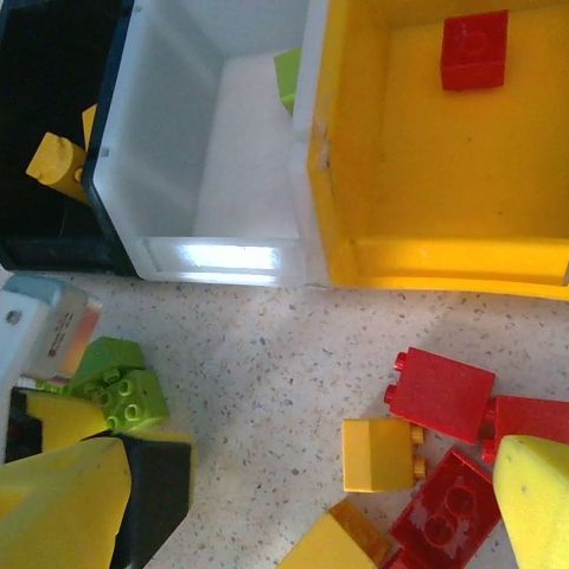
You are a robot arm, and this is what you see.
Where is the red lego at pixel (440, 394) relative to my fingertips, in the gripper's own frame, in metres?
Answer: In the end effector's own frame, reaching the red lego at pixel (440, 394) takes a move of 0.057 meters to the right, 0.058 meters down and 0.093 meters forward.
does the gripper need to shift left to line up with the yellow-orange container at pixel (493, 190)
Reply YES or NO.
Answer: NO
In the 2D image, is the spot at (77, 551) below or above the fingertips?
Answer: The spot at (77, 551) appears below the fingertips in the 2D image.
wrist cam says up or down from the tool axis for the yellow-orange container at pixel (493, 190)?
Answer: The answer is up.
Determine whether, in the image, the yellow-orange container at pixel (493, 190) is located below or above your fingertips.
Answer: The yellow-orange container at pixel (493, 190) appears above the fingertips in the image.
